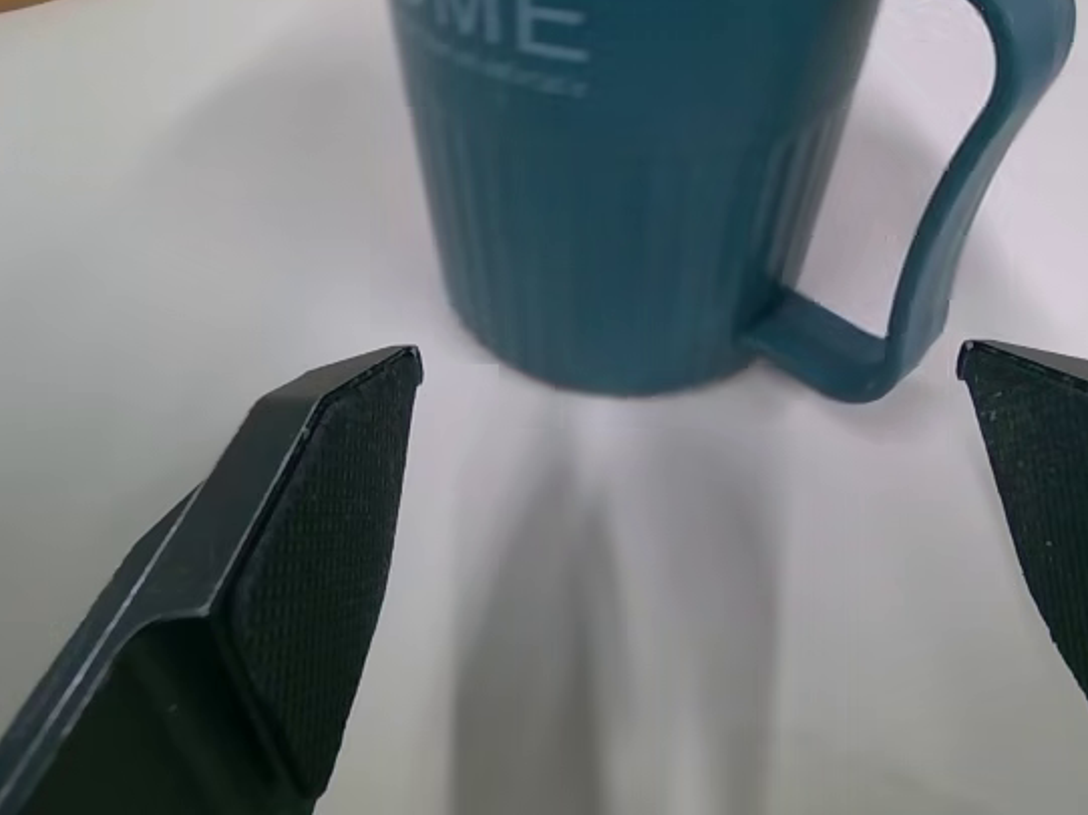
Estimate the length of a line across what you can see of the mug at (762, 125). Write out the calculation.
True size: about 8.6 cm
Edge pixels: (415, 125), (1020, 125)
Apparent size = 1020 - 415 = 605 px
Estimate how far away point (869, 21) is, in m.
0.113
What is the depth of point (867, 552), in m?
0.127
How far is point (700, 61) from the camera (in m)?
0.098
